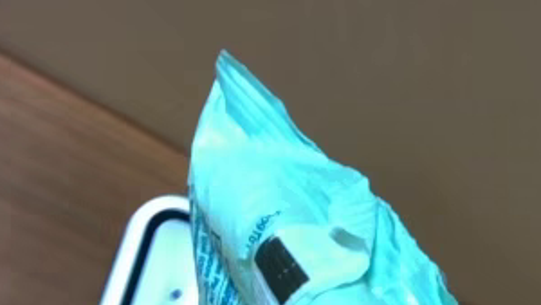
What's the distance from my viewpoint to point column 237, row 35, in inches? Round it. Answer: ~14 inches
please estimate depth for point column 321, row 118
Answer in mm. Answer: ~386 millimetres
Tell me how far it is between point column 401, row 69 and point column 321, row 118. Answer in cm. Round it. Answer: ~7 centimetres
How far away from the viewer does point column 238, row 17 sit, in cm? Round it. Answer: ~35 centimetres
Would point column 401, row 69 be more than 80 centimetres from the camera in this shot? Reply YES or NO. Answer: NO
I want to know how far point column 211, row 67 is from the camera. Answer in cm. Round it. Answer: ~38 centimetres
